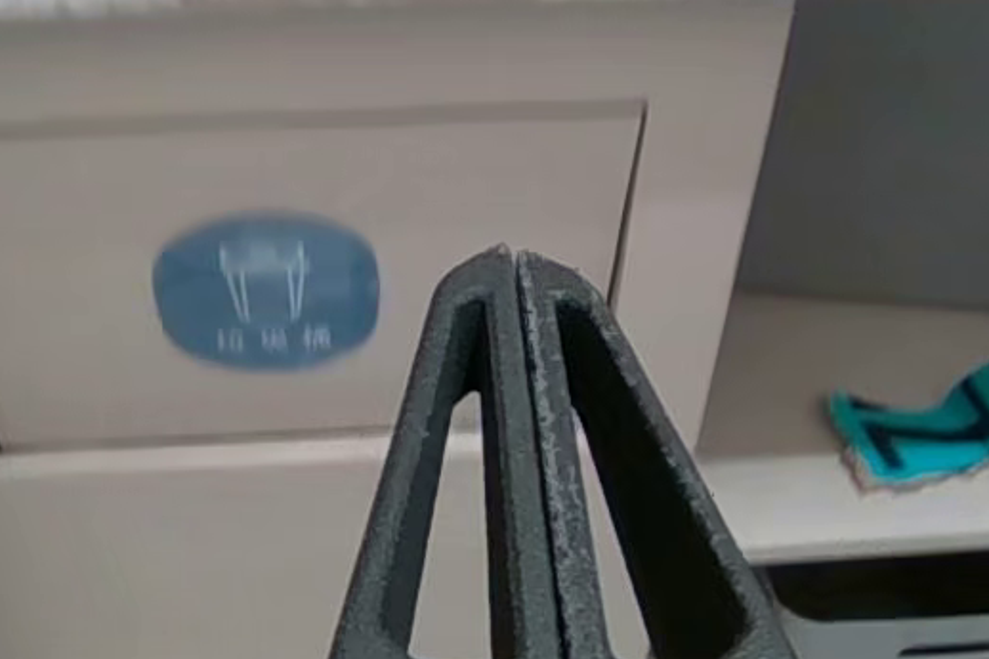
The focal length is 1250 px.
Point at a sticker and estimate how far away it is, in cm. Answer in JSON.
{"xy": [266, 277], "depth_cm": 55.0}
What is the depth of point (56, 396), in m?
0.598
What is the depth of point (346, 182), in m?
0.513
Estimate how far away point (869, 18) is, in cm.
71.2
